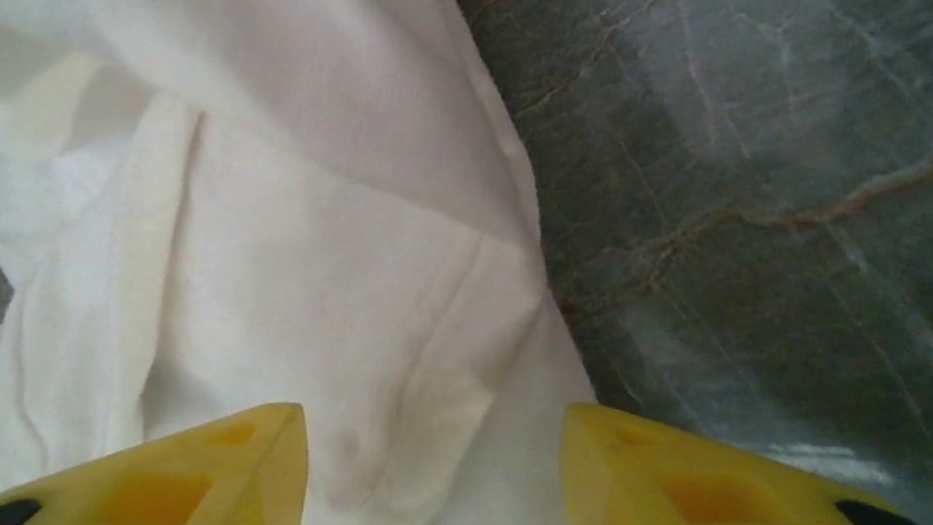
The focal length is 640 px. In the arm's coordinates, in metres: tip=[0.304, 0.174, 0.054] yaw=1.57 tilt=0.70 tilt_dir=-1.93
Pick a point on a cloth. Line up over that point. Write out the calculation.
Cloth: pixel (282, 216)
Where the gripper would land: (474, 403)
Error right in the image ≈ -0.039 m
Error up in the image ≈ 0.025 m
Image right, in the arm's axes = (cos(yaw), sin(yaw)) = (cos(1.57), sin(1.57)) = (0.001, 1.000)
Image up, in the arm's axes = (-sin(yaw), cos(yaw)) = (-1.000, 0.001)
Move = error right × image right + error up × image up = -0.039 × (0.001, 1.000) + 0.025 × (-1.000, 0.001) = (-0.025, -0.039) m
New position = tip + move = (0.304, 0.174) + (-0.025, -0.039) = (0.279, 0.135) m
Distance to move = √((-0.025)² + (-0.039)²) = 0.046 m
Lined up before moving (within 0.02 m)? 0.046 ≥ 0.02, so no
